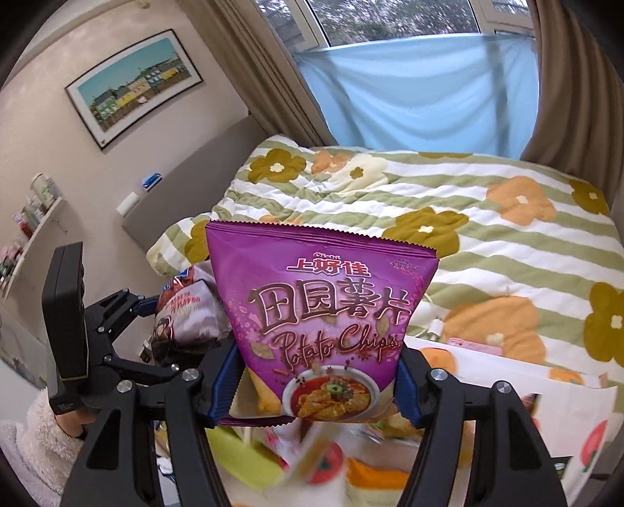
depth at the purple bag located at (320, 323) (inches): 3.5
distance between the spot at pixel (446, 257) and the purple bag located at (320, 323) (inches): 24.4
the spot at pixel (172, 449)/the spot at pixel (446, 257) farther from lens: spot at pixel (446, 257)
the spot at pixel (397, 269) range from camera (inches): 3.9
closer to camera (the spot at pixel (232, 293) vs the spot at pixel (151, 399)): spot at pixel (151, 399)
